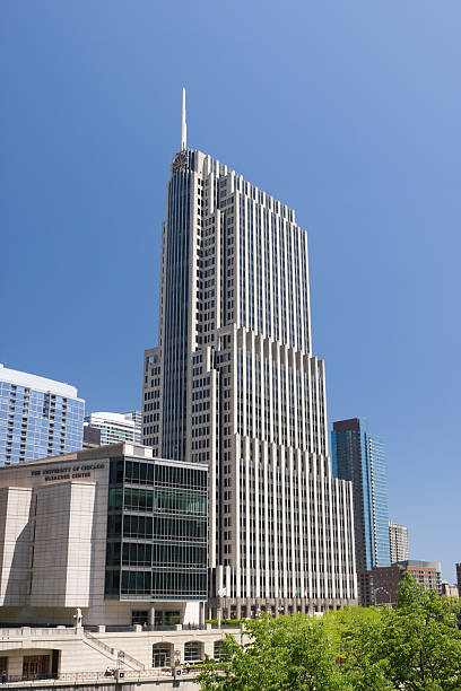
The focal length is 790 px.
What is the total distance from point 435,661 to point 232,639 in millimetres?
16992

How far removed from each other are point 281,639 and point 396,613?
1117 centimetres

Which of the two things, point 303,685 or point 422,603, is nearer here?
point 303,685

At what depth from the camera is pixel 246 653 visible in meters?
65.2

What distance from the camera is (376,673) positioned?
196ft

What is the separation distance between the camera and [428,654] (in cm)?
6562

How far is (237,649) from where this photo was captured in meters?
63.0

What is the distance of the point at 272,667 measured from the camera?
205 feet

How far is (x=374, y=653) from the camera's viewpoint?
70.4 metres

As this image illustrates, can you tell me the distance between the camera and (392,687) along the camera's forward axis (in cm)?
6088

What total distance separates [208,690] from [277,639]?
17956 mm

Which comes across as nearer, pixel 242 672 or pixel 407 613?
pixel 242 672

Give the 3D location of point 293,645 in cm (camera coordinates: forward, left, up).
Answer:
(6775, -539, -2578)

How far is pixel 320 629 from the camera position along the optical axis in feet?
234

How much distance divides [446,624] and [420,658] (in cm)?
517

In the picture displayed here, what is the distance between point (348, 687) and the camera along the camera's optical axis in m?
57.7

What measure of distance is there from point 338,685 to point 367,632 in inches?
808

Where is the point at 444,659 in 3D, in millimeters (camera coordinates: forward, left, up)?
(65188, -17702, -26016)

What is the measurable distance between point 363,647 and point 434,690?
1417cm

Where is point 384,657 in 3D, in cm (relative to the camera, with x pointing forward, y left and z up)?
(6894, -1348, -2732)

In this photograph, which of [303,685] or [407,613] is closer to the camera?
[303,685]
